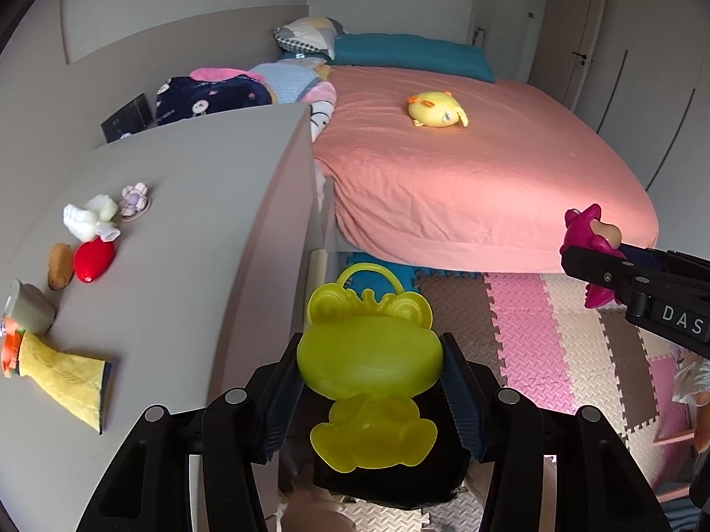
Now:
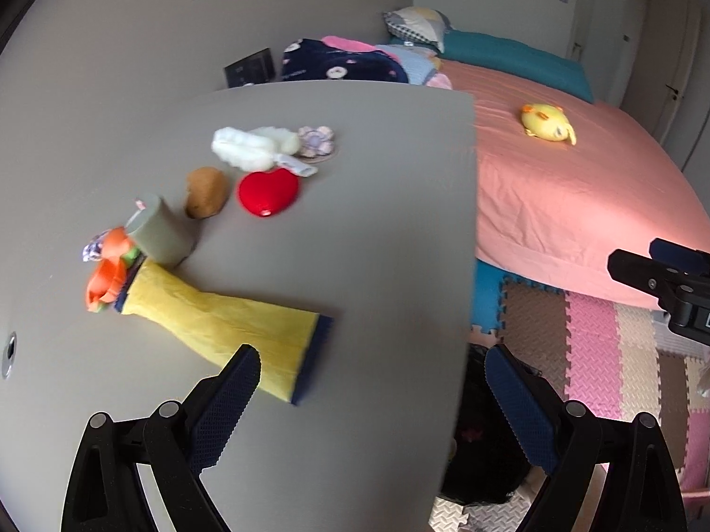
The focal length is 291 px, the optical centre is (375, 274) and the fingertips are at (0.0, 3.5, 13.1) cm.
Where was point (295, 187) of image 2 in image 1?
[111, 250]
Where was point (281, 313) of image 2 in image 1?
[88, 364]
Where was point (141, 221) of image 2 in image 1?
[11, 304]
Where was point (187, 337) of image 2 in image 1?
[45, 388]
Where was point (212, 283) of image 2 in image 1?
[64, 344]
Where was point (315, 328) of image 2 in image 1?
[103, 373]
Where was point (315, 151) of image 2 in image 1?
[134, 209]
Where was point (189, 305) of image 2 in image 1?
[43, 364]
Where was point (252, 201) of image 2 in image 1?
[79, 270]
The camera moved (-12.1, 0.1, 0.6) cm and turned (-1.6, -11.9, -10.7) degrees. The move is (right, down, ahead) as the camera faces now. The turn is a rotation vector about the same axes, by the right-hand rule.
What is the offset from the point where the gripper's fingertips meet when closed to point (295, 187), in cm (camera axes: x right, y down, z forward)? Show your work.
Same point in image 1: (111, 250)
Lens distortion: too large to triangulate
Estimated depth: about 20.4 cm
Right of the camera: about -6.0 cm
Down from the camera: about -6.5 cm
From the fingertips = (right, down, depth) - fingertips = (-6.0, -6.5, 20.4) - (0.0, 3.5, 13.1) = (-6.0, -10.0, 7.3) cm
Would the fingertips close on that exact spot? no
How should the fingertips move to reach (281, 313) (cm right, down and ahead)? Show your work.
Same point in image 1: (88, 364)
Lens distortion: too large to triangulate
Estimated depth: about 14.2 cm
Right of the camera: about -4.8 cm
Down from the camera: about 2.0 cm
From the fingertips = (right, down, depth) - fingertips = (-4.8, 2.0, 14.2) - (0.0, 3.5, 13.1) = (-4.8, -1.5, 1.1) cm
Would the fingertips close on that exact spot? no
